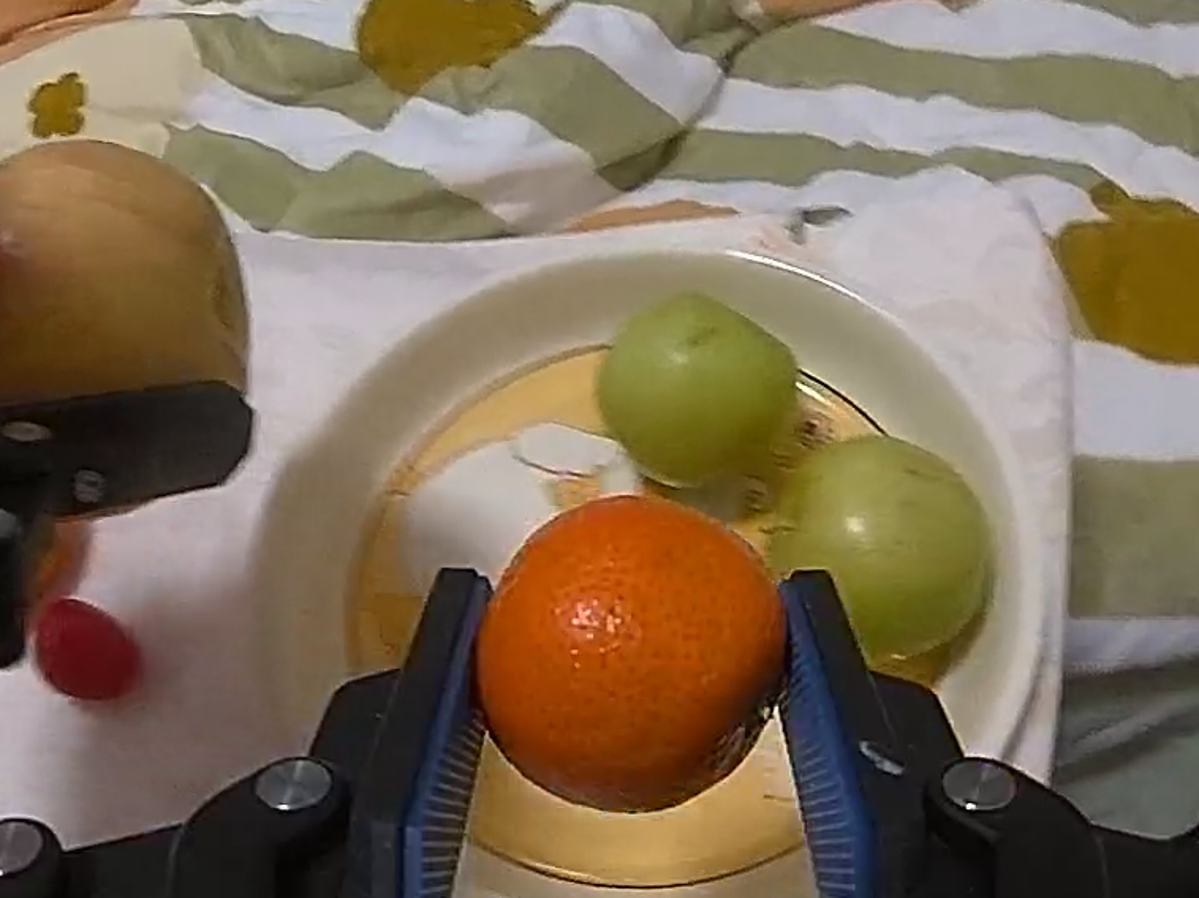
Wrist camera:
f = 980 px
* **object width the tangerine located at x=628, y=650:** 0.033 m
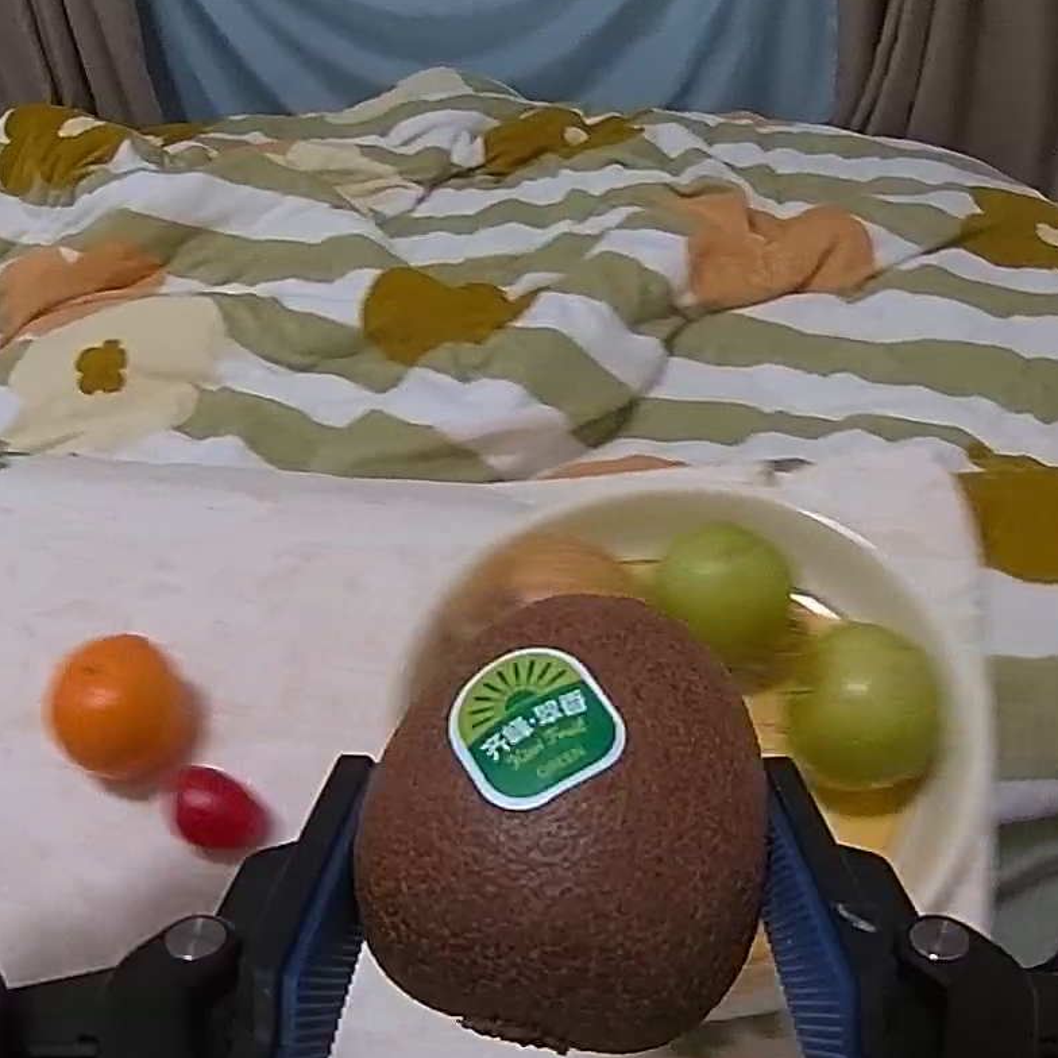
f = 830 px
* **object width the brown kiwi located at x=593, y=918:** 0.048 m
